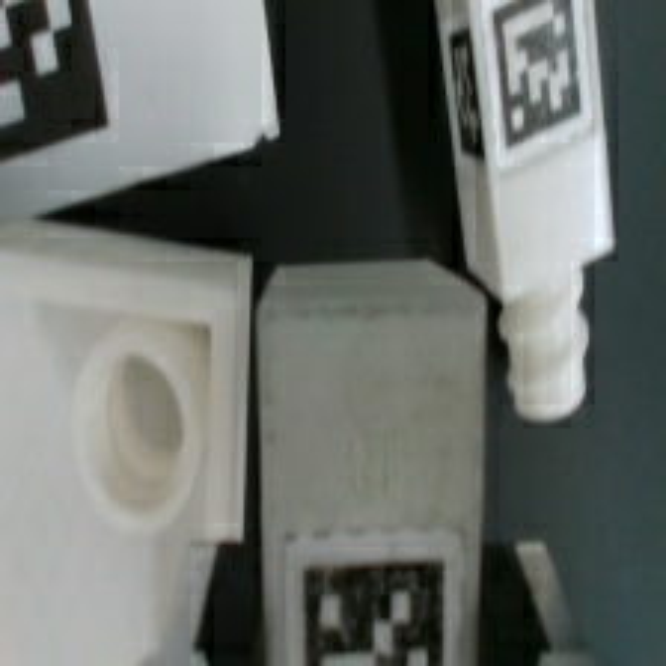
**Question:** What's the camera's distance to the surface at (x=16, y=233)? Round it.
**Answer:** Depth: 14 centimetres.

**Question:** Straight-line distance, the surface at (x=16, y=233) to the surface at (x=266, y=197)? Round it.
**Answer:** It's about 7 centimetres.

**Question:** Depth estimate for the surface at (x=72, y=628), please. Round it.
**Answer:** About 17 centimetres from the camera.

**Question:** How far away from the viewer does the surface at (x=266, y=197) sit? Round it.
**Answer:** Around 15 centimetres.

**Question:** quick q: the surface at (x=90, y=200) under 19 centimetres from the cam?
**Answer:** yes

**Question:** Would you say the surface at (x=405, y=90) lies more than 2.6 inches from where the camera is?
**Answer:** yes

